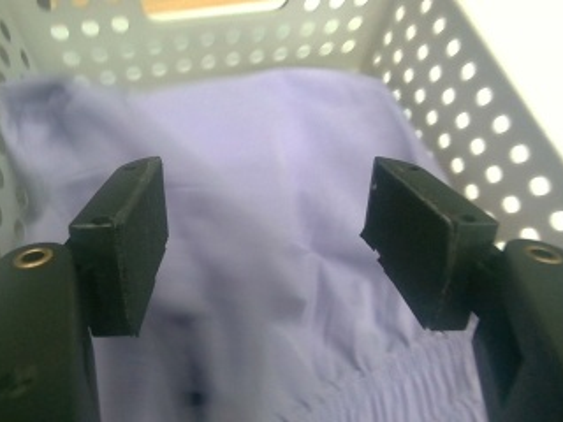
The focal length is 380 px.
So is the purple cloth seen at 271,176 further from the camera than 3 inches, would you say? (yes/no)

Yes

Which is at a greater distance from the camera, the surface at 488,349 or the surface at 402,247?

The surface at 402,247

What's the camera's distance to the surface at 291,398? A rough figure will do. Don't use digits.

Six inches

